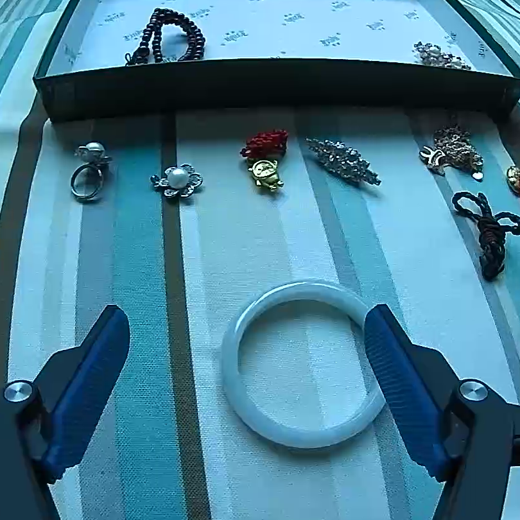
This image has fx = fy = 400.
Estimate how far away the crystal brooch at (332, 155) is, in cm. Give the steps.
True size ≈ 4.6 cm
Edge pixels: (306, 140), (380, 183)
Apparent size = √((380 − 306)² + (183 − 140)²) = 86 px
Distance = focal length × true size ÷ apparent size = 400 × 4.6 ÷ 86 = 21.4 cm
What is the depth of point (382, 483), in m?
0.12
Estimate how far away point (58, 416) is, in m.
0.07
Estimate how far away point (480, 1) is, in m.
0.43
